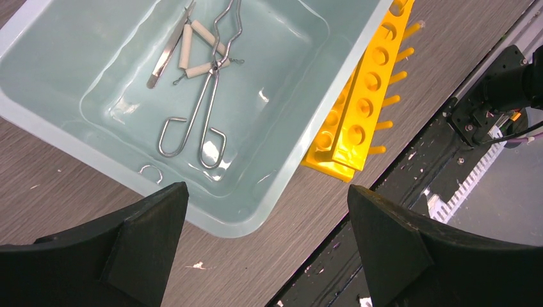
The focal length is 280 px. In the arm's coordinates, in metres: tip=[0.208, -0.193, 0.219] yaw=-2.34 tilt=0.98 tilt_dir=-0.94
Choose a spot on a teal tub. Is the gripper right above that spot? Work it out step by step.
Teal tub: at (82, 47)
Where the gripper would land: (229, 183)
Gap right in the image ≈ -0.134 m
Gap up in the image ≈ 0.115 m
Image right, in the arm's axes = (cos(yaw), sin(yaw)) = (cos(-2.34), sin(-2.34)) = (-0.696, -0.718)
Image up, in the arm's axes = (-sin(yaw), cos(yaw)) = (0.718, -0.696)
Move = gap right × image right + gap up × image up = -0.134 × (-0.696, -0.718) + 0.115 × (0.718, -0.696) = (0.176, 0.016) m
Target = tip + move = (0.208, -0.193) + (0.176, 0.016) = (0.384, -0.177) m
Distance to move = √(0.176² + 0.016²) = 0.177 m
Lined up (within 0.02 m)? 0.177 ≥ 0.02, so no
